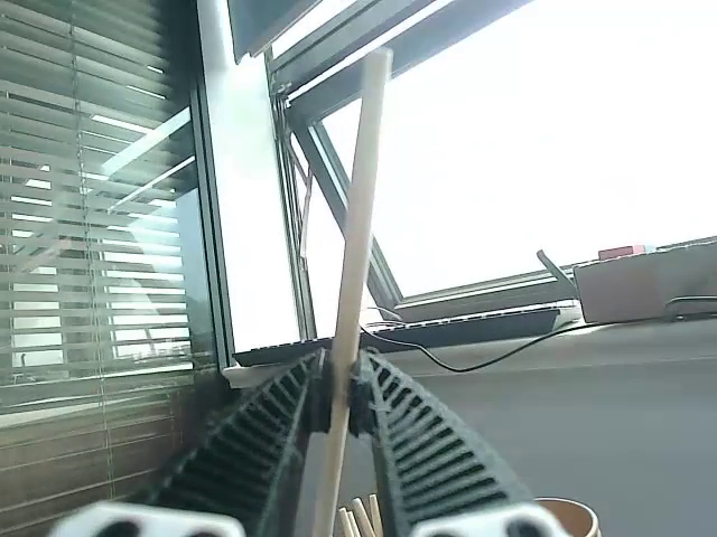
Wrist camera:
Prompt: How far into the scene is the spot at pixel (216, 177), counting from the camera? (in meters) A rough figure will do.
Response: The spot at pixel (216, 177) appears at a camera distance of 0.88 m.

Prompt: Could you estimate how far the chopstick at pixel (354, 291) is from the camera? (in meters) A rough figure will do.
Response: In camera coordinates, the chopstick at pixel (354, 291) has a depth of 0.12 m.

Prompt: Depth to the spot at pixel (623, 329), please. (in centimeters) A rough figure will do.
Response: The distance from the camera to the spot at pixel (623, 329) is 40 cm.

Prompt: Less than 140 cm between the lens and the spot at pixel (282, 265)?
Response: yes

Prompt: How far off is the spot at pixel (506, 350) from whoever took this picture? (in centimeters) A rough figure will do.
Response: The estimated depth of the spot at pixel (506, 350) from the camera is 46 cm.

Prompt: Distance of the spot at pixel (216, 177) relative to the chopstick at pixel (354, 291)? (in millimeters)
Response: The 3D distance between the chopstick at pixel (354, 291) and the spot at pixel (216, 177) comes to 818 mm.

